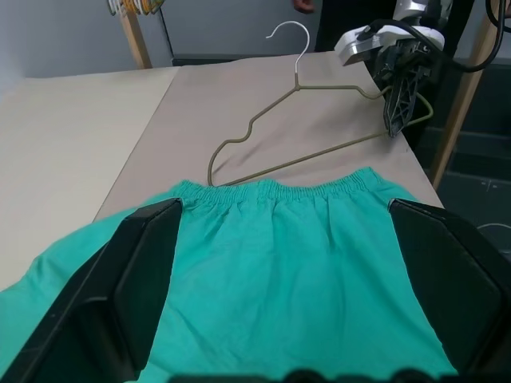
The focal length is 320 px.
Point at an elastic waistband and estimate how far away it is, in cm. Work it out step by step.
Pixel: (364, 179)
Edges: (173, 195), (384, 179)
Apparent span = √((384 − 173)² + (195 − 179)²) = 212 px
Actual span ≈ 22.0 cm
Distance from the camera = focal length × actual span ÷ apparent span = 320 × 22.0 ÷ 212 = 33.2 cm
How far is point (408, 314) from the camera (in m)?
0.22
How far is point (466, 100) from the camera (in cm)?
69.3
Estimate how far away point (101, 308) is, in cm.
6.0
